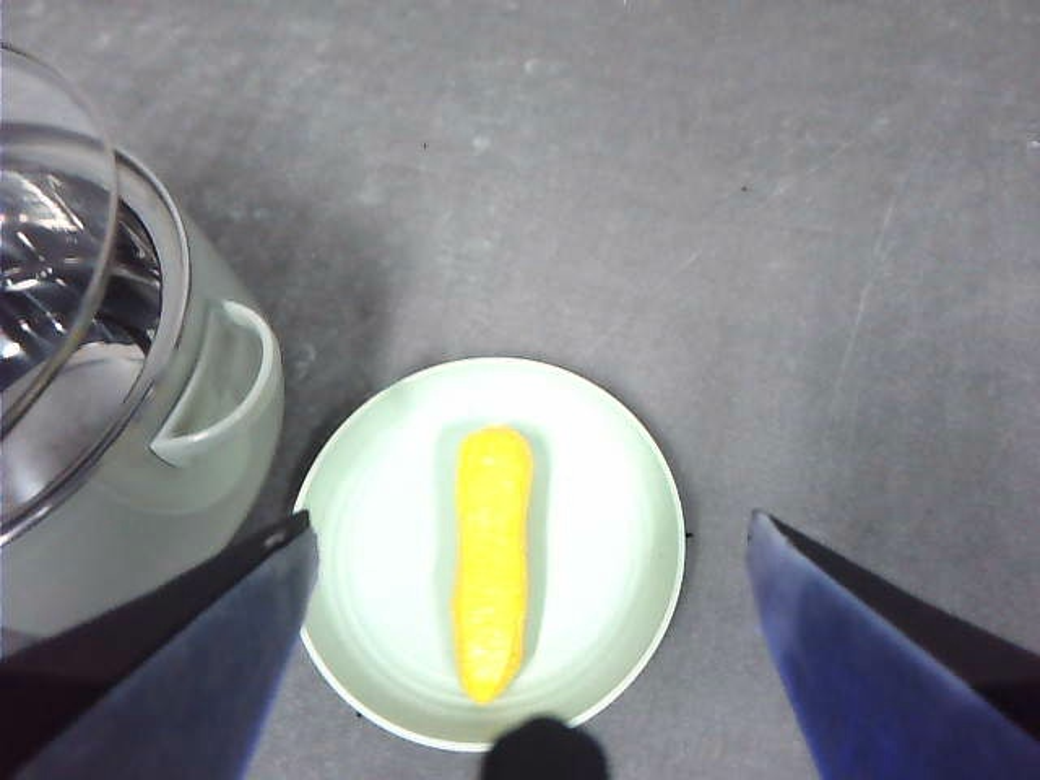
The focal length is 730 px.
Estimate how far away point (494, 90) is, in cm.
54.4
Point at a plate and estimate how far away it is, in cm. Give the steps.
Location: (618, 538)
Endpoints: (485, 357), (499, 734)
Size in the image = sqrt((499 - 485)^2 + (734 - 357)^2) = 377 px
Real size: about 19.2 cm
Depth = focal length * real size / size in the image = 730 * 19.2 / 377 = 37.2 cm
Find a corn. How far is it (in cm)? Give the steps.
Location: (491, 554)
Endpoints: (485, 703), (496, 427)
Size in the image = sqrt((496 - 485)^2 + (703 - 427)^2) = 276 px
Real size: about 13.1 cm
Depth = focal length * real size / size in the image = 730 * 13.1 / 276 = 34.6 cm
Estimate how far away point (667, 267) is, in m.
0.466
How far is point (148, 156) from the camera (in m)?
0.526
